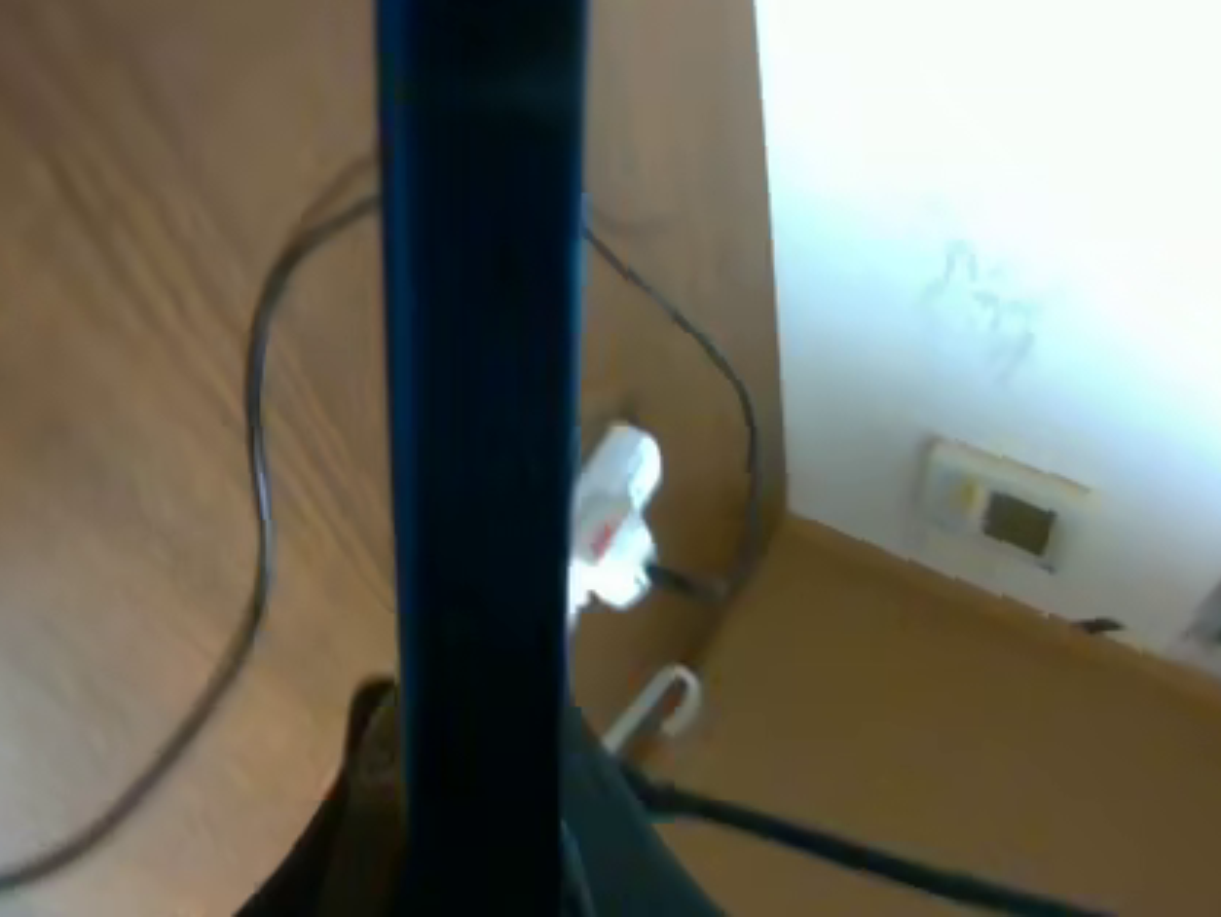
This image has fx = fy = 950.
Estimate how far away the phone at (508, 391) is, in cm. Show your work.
True span: about 1.1 cm
Edge pixels: (389, 391), (576, 391)
Span in pixels = 576 - 389 = 187 px
Distance from the camera = focal length * true span / span in pixels = 950 * 1.1 / 187 = 5.6 cm
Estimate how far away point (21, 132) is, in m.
0.26
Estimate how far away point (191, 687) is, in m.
0.39
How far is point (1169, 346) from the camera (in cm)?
59.0
